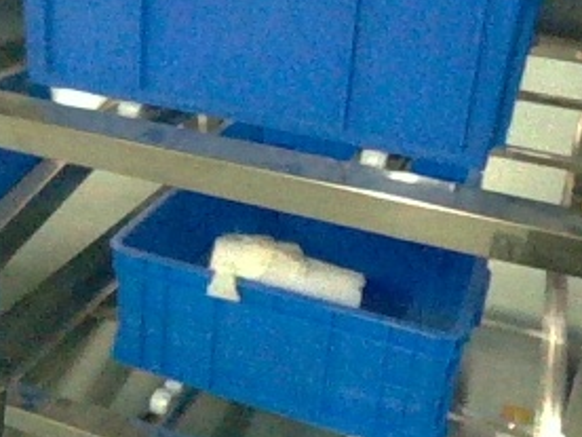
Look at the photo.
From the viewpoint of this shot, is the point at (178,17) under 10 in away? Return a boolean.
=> False
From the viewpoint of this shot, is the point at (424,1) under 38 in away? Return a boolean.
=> True
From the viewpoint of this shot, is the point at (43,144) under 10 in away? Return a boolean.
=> False
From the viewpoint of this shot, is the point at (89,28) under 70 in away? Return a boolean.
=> True
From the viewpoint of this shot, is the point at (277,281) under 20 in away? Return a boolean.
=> False
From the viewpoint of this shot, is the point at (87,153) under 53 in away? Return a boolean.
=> True
